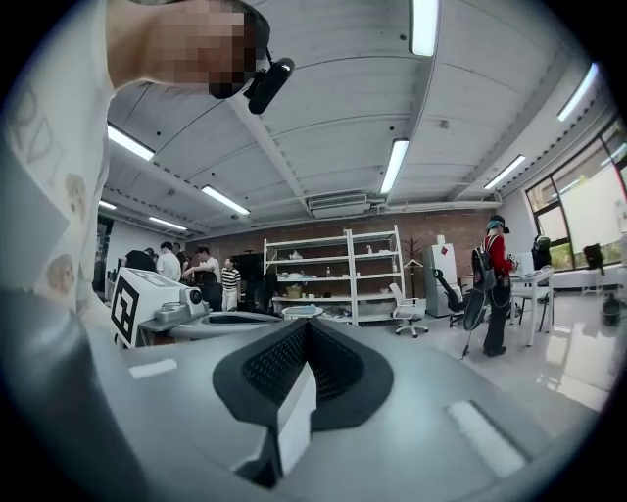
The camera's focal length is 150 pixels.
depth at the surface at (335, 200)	3.14 m
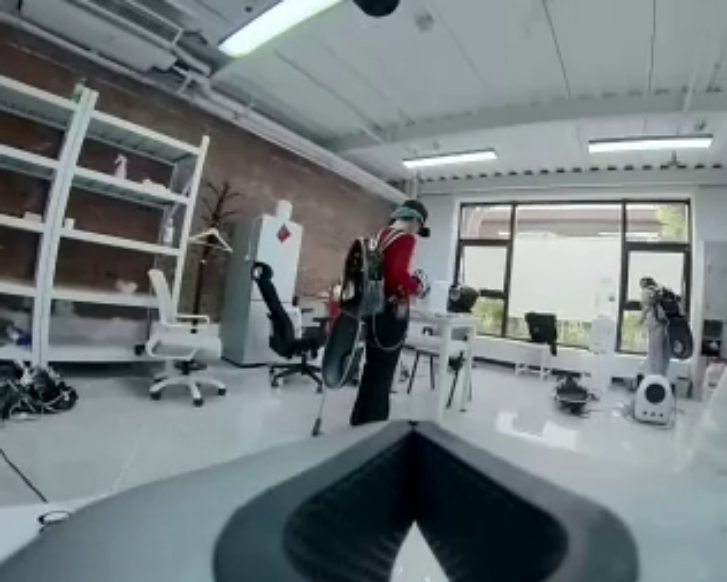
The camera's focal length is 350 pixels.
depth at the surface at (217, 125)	3.34 m
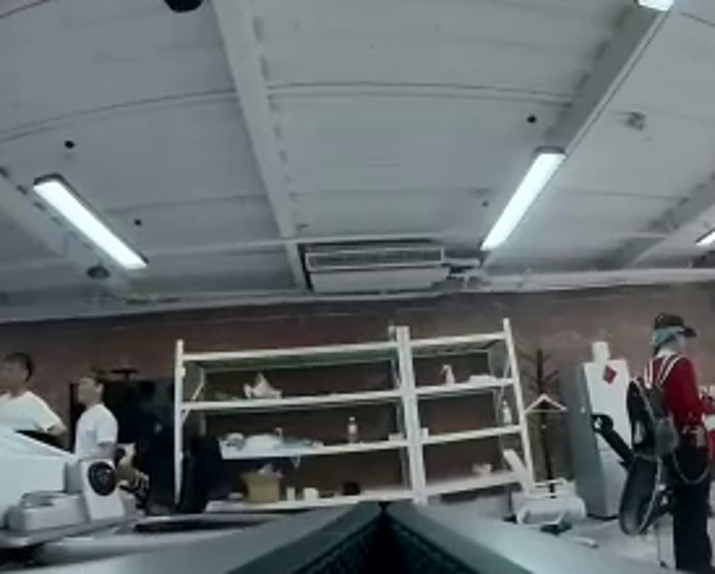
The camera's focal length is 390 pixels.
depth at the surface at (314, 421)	3.73 m
